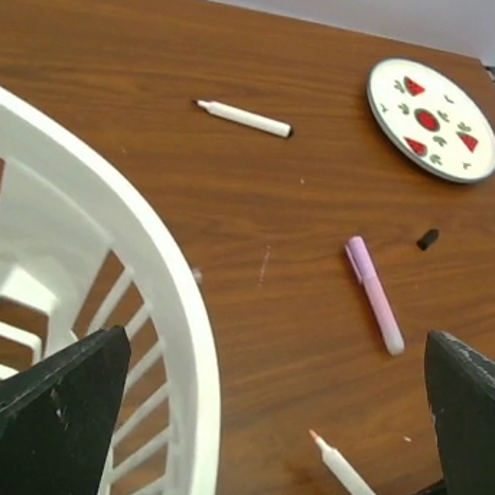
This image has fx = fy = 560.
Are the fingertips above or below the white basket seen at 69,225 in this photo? below
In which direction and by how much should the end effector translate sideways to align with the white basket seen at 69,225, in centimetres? left by 12.0
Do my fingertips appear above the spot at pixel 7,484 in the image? yes
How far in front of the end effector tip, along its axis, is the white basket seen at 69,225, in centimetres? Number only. 13.6
